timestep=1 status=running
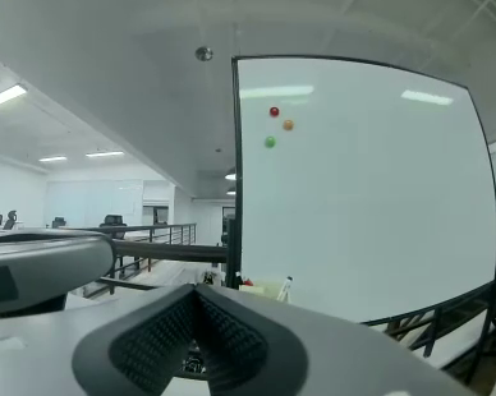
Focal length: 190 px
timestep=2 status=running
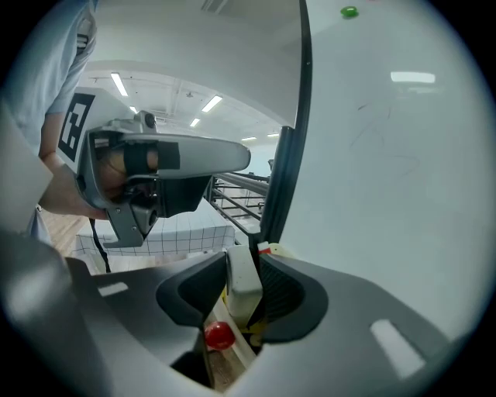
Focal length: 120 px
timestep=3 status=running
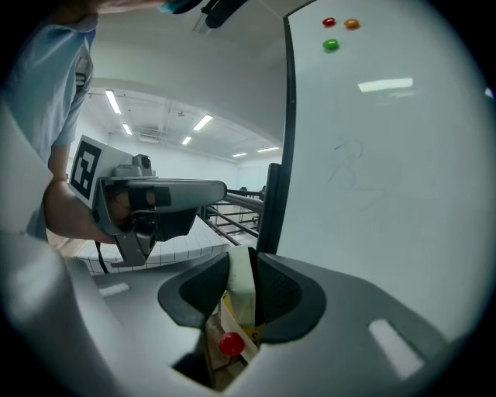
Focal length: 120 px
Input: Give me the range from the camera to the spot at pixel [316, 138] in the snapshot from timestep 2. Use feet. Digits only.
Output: 0.4
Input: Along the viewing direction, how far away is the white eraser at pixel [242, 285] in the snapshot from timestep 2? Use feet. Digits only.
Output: 0.3
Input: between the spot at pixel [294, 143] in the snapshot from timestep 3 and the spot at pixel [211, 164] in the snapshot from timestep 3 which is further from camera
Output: spot at pixel [211, 164] in the snapshot from timestep 3
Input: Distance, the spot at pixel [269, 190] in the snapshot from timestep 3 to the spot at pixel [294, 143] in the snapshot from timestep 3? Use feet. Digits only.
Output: 0.3
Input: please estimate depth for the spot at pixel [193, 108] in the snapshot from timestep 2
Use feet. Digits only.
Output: 11.9
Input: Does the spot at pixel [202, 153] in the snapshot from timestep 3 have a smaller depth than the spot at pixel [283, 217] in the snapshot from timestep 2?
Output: Nope.
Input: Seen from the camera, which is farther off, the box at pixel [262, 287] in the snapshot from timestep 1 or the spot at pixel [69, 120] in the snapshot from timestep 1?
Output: spot at pixel [69, 120] in the snapshot from timestep 1
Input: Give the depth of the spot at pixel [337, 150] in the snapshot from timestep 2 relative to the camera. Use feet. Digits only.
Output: 0.3
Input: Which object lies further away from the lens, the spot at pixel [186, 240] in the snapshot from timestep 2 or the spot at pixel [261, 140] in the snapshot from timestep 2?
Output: spot at pixel [261, 140] in the snapshot from timestep 2
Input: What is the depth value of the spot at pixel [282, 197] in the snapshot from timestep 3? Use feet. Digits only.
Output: 0.6
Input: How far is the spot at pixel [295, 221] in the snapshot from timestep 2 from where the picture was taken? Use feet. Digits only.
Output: 0.5
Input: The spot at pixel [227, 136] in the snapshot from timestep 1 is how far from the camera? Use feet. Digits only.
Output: 14.0
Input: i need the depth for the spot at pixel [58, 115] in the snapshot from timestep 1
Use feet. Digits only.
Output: 7.9
